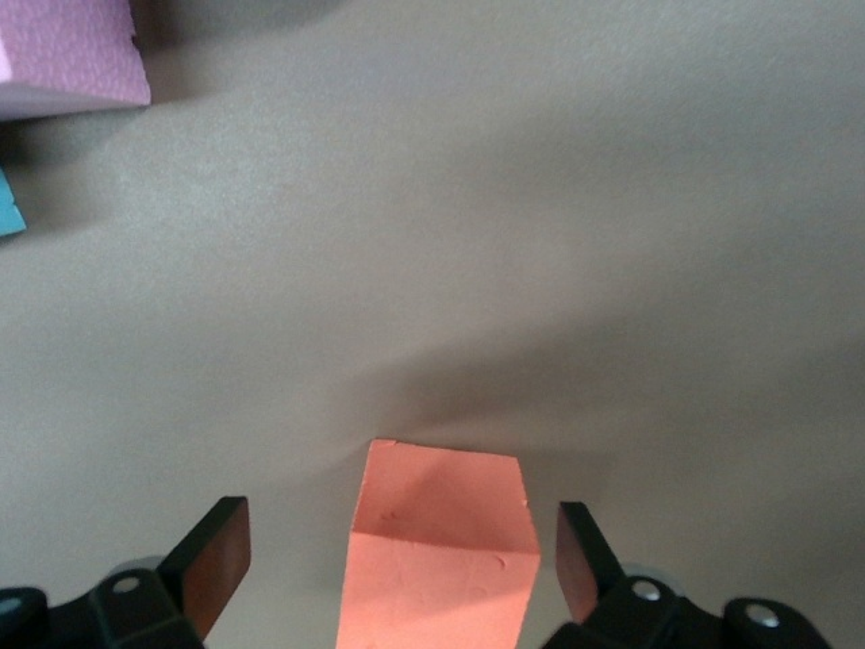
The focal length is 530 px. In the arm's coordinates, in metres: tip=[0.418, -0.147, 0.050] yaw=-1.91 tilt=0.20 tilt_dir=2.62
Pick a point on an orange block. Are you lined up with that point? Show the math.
Orange block: pixel (439, 555)
Going straight down, the gripper lands at: (406, 511)
Error right in the picture: about 0.011 m
Error up in the picture: about -0.009 m
Picture right, in the arm's axes = (cos(yaw), sin(yaw)) = (cos(-1.91), sin(-1.91)) = (-0.333, -0.943)
Picture up, in the arm's axes = (-sin(yaw), cos(yaw)) = (0.943, -0.333)
Move = error right * picture right + error up * picture up = 0.011 * (-0.333, -0.943) + (-0.009) * (0.943, -0.333) = (-0.012, -0.007) m
Target = tip + move = (0.418, -0.147) + (-0.012, -0.007) = (0.406, -0.154) m
Distance to move = sqrt((-0.012)^2 + (-0.007)^2) = 0.014 m
Lined up (within 0.02 m)? 0.014 < 0.02, so yes
